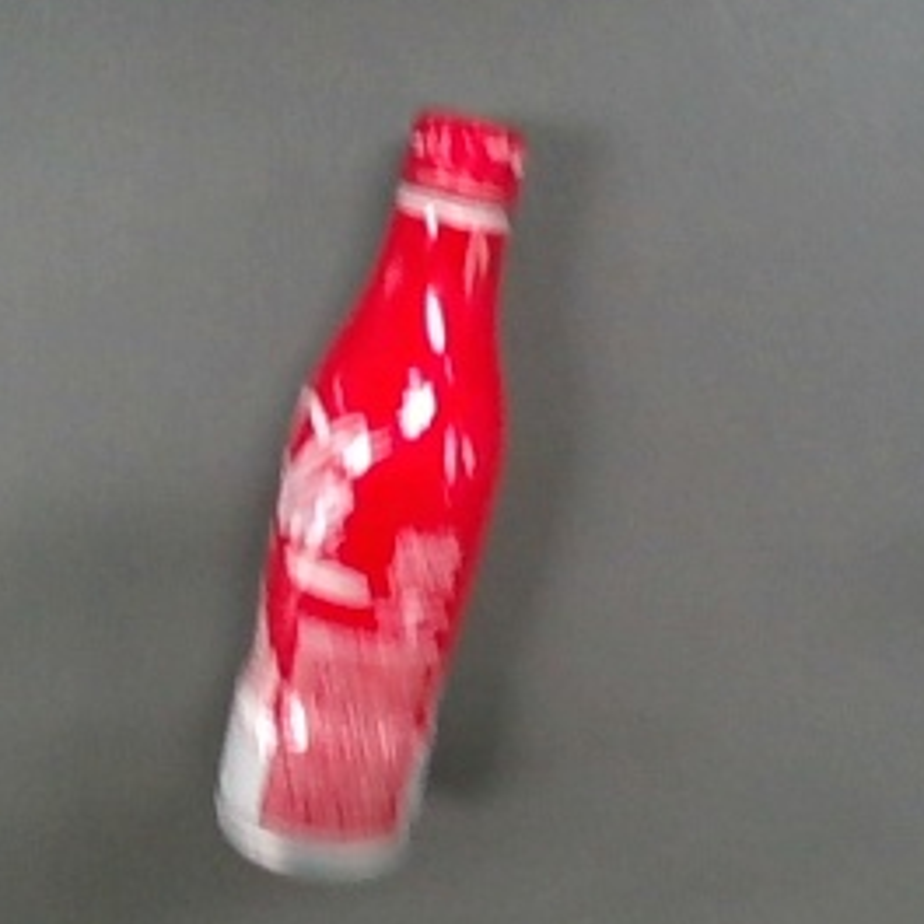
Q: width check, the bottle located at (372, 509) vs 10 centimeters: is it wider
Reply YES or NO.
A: NO
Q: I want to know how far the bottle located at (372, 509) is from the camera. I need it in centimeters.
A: About 31.3 centimeters
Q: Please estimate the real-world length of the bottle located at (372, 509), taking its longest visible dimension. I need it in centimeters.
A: About 18.7 centimeters
